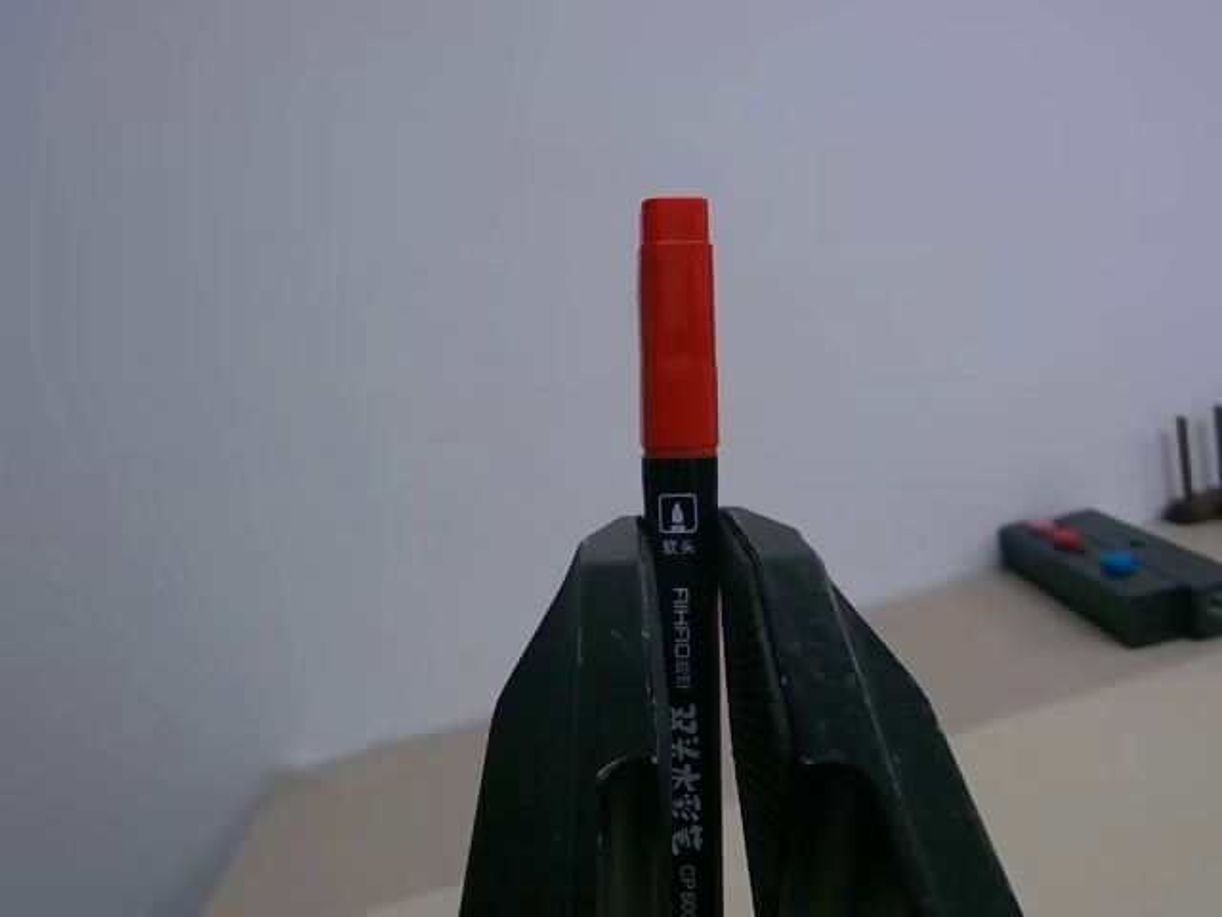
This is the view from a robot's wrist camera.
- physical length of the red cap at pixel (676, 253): 3.4 cm
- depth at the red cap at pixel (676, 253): 9.8 cm
